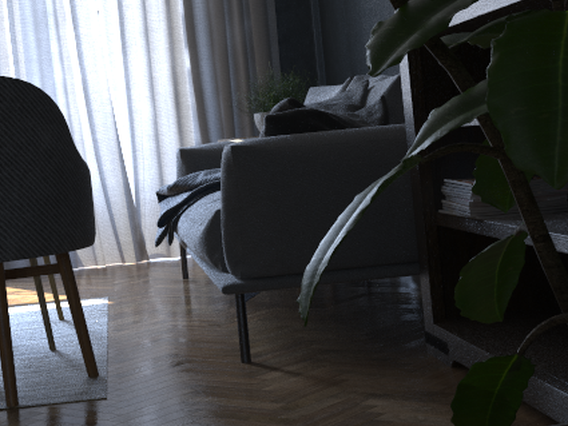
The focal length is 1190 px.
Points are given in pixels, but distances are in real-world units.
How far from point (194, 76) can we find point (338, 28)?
0.85 meters

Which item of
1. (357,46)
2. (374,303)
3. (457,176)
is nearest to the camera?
(457,176)

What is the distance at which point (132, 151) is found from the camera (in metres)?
6.26

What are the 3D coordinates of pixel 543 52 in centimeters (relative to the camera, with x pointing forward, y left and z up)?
(80, -17, 11)

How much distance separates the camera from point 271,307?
13.8 feet

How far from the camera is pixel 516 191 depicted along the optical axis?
1.00 metres

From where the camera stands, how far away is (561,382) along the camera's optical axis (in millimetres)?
2293

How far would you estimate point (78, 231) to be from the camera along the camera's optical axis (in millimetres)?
3036

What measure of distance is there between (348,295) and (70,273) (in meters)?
1.45

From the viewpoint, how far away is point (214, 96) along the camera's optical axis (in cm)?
635

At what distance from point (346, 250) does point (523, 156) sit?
2.40 meters

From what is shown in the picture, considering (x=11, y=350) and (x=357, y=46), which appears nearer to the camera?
(x=11, y=350)

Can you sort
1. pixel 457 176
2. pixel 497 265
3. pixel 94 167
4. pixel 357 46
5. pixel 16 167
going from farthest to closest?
1. pixel 94 167
2. pixel 357 46
3. pixel 457 176
4. pixel 16 167
5. pixel 497 265

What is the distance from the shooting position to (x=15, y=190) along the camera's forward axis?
9.42 feet

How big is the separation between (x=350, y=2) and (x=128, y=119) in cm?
141

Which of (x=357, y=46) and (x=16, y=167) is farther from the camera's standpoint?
(x=357, y=46)

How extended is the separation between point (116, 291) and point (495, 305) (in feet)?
13.1

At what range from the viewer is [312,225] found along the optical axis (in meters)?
3.14

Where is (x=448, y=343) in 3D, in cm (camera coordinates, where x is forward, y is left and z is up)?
(294, -40, -32)

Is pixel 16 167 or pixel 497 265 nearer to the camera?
pixel 497 265

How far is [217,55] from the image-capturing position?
631 centimetres

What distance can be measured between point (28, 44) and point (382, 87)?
3.04 metres

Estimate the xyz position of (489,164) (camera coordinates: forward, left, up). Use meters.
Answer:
(1.06, -0.18, 0.04)
